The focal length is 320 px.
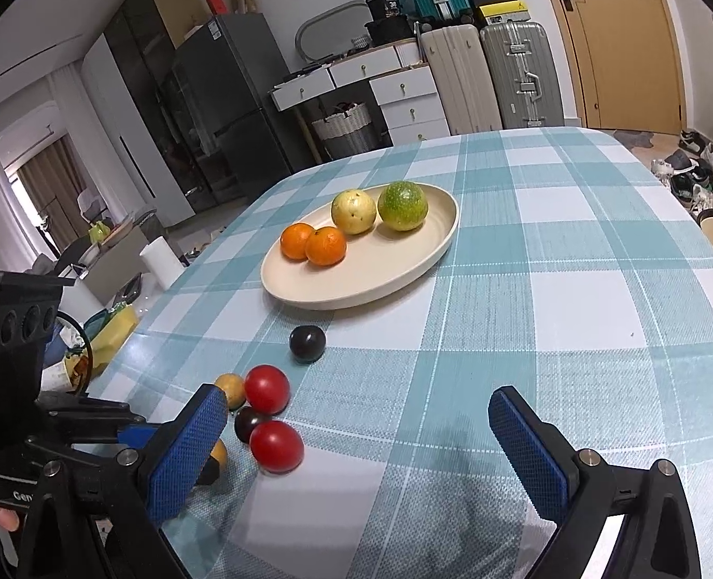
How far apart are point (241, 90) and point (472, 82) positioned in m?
1.387

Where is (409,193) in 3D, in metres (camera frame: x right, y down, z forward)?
(0.048, -0.088, 0.279)

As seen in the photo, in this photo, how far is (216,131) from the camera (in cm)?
194.7

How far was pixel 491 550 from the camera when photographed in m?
0.093

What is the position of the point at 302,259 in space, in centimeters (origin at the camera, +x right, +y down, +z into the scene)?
(-5.8, -3.2, 33.9)

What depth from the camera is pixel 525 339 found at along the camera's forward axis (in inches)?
6.80

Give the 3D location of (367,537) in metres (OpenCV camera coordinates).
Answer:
(0.005, 0.117, 0.117)

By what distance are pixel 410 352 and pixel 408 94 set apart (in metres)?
1.679

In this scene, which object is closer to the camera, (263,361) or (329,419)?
(329,419)

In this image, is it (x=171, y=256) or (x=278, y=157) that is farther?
(x=278, y=157)

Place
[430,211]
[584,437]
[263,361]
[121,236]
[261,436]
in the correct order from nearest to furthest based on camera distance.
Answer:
1. [584,437]
2. [261,436]
3. [263,361]
4. [430,211]
5. [121,236]

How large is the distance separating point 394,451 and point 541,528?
0.087 metres

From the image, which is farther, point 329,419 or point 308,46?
point 308,46

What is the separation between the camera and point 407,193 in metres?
0.279

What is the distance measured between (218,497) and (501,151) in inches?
20.43

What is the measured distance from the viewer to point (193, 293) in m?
0.401

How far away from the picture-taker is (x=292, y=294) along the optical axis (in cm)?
28.9

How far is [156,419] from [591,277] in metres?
0.377

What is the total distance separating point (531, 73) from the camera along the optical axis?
3.631ft

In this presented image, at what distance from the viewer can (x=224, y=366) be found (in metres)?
0.255

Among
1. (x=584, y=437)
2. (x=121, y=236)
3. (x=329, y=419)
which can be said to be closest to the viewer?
(x=584, y=437)

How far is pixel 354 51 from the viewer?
1469 mm

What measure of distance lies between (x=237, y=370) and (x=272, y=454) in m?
0.116
